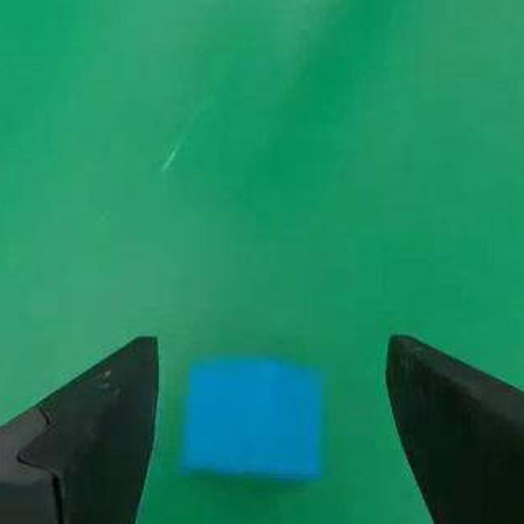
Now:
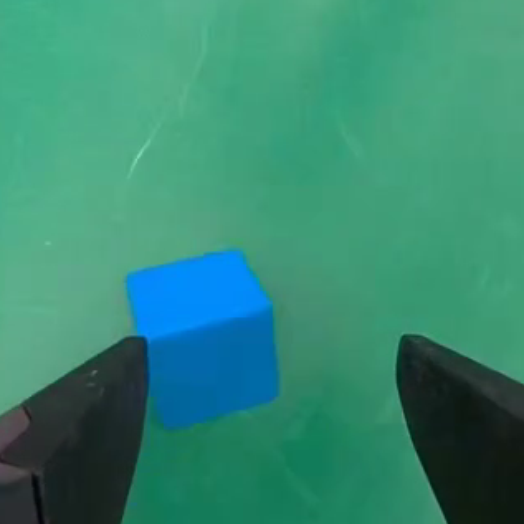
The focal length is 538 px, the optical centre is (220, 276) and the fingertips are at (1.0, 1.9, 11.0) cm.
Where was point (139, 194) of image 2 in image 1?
[167, 190]
